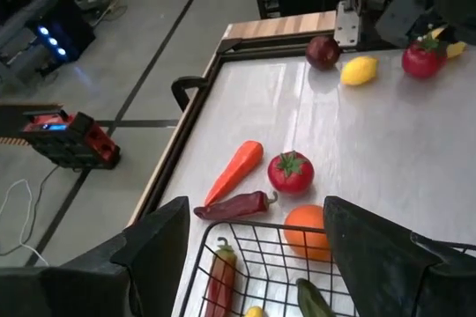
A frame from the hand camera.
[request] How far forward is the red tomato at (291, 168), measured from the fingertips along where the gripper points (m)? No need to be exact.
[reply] 0.30
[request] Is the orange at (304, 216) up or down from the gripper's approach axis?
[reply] down
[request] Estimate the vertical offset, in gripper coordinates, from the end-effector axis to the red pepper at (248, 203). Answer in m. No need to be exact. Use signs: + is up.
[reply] -0.16
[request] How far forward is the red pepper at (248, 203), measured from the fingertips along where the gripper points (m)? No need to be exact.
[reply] 0.30
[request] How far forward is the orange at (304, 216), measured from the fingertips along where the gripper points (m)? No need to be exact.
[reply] 0.23
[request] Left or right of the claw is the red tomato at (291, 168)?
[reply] right
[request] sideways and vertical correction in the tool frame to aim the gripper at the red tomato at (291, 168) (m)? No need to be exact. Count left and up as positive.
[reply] [-0.08, -0.10]
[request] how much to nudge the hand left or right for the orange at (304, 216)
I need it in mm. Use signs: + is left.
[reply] -85
